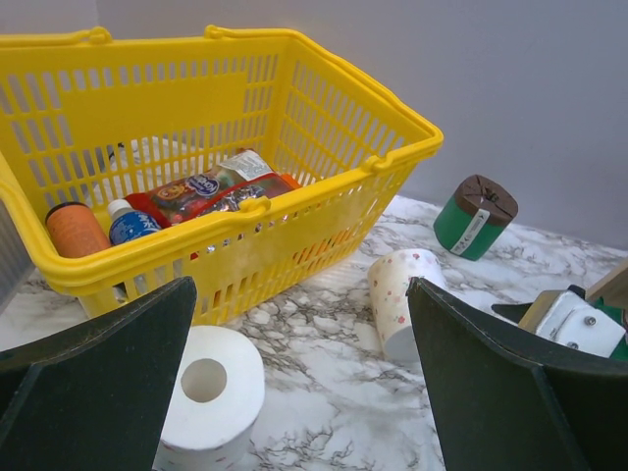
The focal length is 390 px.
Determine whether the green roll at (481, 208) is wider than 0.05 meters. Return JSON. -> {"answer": true}
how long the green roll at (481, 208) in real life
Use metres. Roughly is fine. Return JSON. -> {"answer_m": 0.15}
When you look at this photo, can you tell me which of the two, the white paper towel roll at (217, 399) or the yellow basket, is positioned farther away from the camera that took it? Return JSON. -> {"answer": "yellow basket"}
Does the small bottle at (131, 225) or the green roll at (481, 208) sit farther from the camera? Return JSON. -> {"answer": "green roll"}
